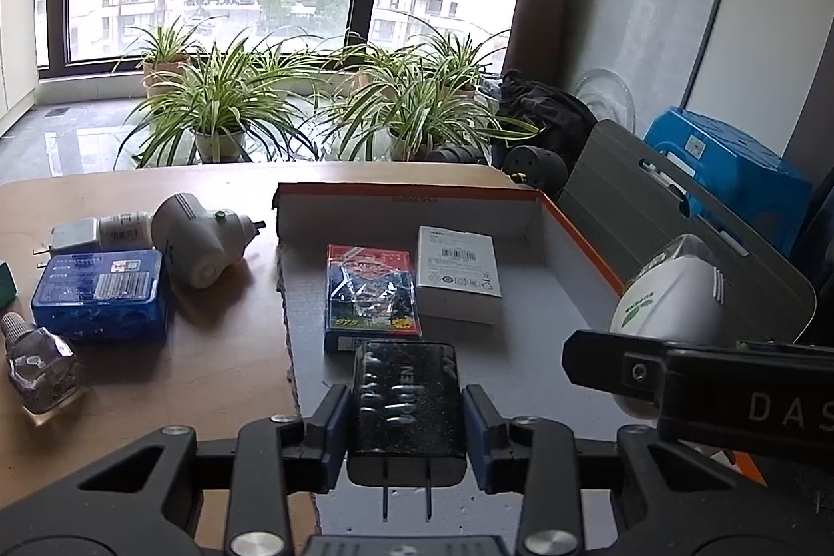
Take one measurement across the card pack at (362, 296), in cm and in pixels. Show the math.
Physical size ≈ 5.8 cm
Opposite edges: (327, 298), (415, 294)
Size in pixels = √((415 − 327)² + (298 − 294)²) = 88 px
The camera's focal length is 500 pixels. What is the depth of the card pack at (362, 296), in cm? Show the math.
Depth = focal length × physical size ÷ size in pixels = 500 × 5.8 ÷ 88 = 33.0 cm
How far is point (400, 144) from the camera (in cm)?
119.3
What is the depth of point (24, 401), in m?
0.21
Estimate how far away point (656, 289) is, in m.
0.16
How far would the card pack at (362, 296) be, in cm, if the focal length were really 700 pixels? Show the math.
Depth = focal length × physical size ÷ size in pixels = 700 × 5.8 ÷ 88 = 46.1 cm
